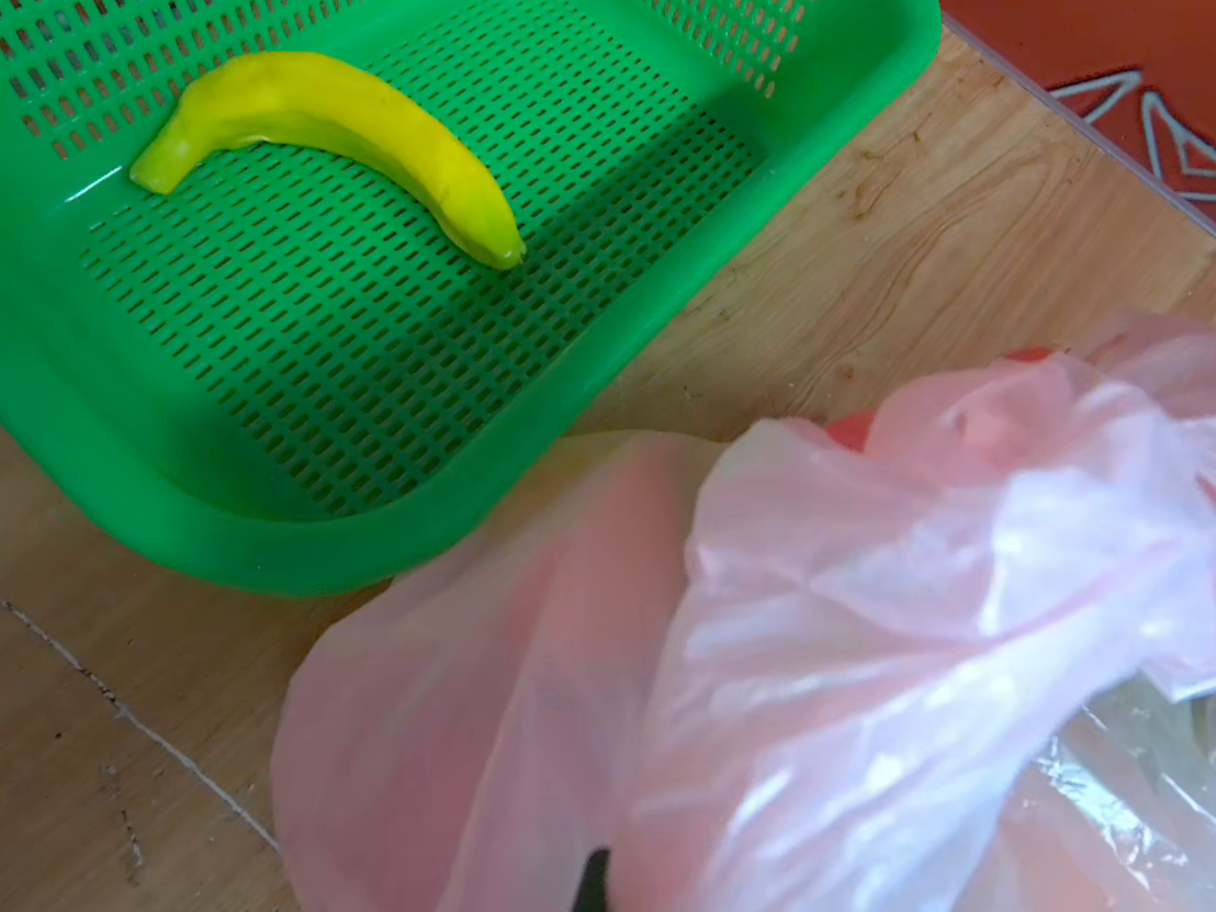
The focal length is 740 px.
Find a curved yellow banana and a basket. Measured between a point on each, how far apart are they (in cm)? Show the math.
Curved yellow banana: at (296, 99), depth ≈ 30.8 cm
Basket: at (274, 383), depth ≈ 28.8 cm
Difference in the image plane ≈ 11.3 cm
Depth difference = 30.8 - 28.8 = 2.0 cm
Total distance = √(difference in the image plane² + depth difference²) = √(11.3² + 2.0²) = 11.5 cm
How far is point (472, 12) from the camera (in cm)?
38.9
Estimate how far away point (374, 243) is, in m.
0.321
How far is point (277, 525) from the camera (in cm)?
17.7
